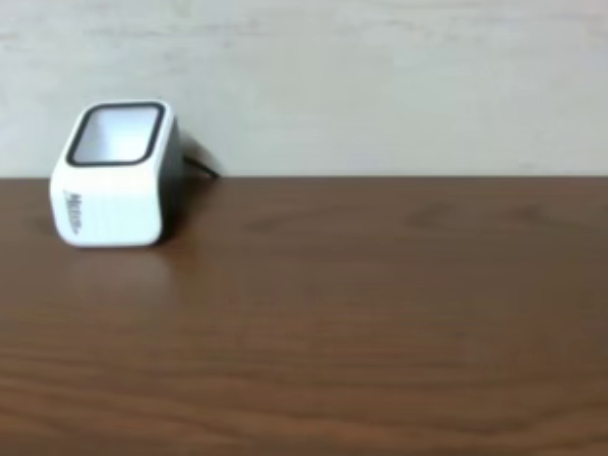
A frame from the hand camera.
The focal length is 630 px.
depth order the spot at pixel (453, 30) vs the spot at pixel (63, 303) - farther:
The spot at pixel (453, 30).
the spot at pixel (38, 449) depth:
32 centimetres.
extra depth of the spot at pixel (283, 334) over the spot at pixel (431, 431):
8 centimetres.
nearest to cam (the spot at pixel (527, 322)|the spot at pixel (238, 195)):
The spot at pixel (527, 322).
